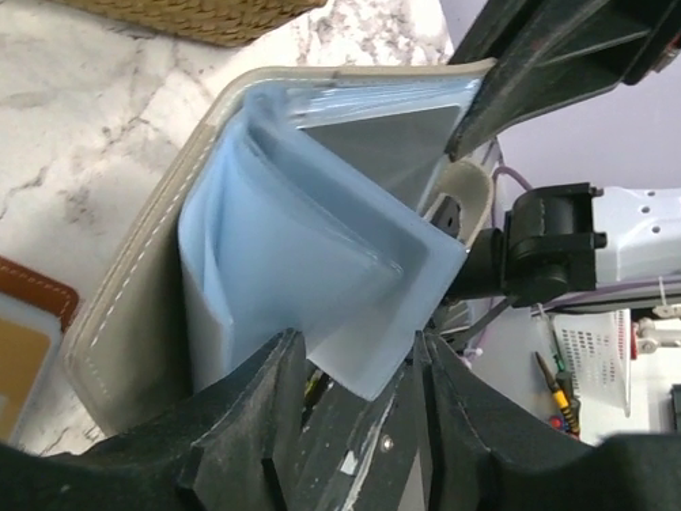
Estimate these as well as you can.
Is it more than 200 mm from the camera to pixel (227, 231)? True or false? False
Where along the depth axis is pixel (665, 140), counting from the camera, in mm? 633
Please compute the straight-line distance between pixel (227, 231) and pixel (401, 185). Answer in mm. 64
